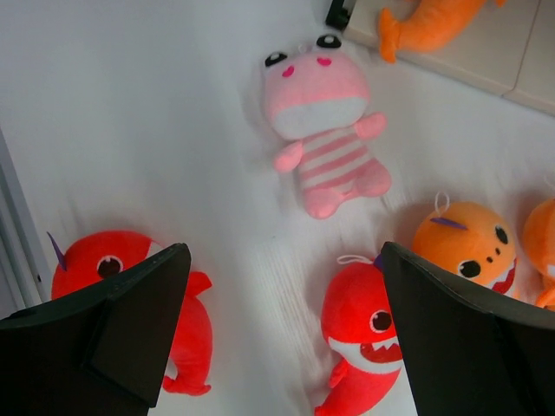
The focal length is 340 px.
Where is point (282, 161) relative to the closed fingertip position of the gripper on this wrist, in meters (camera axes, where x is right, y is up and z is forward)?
(-0.001, 0.070, 0.218)

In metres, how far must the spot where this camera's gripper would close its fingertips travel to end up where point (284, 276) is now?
0.29

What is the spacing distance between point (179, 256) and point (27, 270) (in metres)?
0.38

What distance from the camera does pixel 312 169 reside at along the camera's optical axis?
37.6cm

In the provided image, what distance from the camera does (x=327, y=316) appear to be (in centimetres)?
36.0

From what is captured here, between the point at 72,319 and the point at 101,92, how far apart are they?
41.0 centimetres

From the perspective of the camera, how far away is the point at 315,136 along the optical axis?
14.44 inches

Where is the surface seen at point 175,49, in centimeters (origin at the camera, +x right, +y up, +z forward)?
(-13.0, 19.4, 41.1)

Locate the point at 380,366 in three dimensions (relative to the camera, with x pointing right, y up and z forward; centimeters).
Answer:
(10.6, -17.0, 36.2)

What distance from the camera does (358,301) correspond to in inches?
13.62

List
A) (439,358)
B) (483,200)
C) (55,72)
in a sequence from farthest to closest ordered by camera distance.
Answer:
(483,200)
(55,72)
(439,358)

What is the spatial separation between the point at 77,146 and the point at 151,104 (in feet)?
0.33

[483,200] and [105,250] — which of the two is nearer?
[105,250]

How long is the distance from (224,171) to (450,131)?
0.993ft

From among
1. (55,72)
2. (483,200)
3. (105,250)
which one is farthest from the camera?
(483,200)

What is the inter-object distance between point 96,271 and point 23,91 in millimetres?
249

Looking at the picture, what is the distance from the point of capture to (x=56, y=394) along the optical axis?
0.07 m

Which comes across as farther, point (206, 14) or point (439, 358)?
point (206, 14)

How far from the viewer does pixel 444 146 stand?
448 mm

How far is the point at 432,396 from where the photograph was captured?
3.86 inches

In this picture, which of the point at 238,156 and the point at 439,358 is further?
the point at 238,156

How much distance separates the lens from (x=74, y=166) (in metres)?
0.40

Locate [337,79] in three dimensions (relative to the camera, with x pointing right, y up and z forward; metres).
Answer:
(0.058, 0.134, 0.350)

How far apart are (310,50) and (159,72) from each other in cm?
18.6

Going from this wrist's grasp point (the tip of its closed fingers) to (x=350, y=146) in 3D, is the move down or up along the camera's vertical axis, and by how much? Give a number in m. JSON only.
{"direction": "up", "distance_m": 0.087}

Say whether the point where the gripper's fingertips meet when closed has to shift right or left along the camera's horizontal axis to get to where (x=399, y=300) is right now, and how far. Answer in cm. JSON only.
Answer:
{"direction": "right", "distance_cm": 4.3}

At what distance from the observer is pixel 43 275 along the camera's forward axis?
404mm
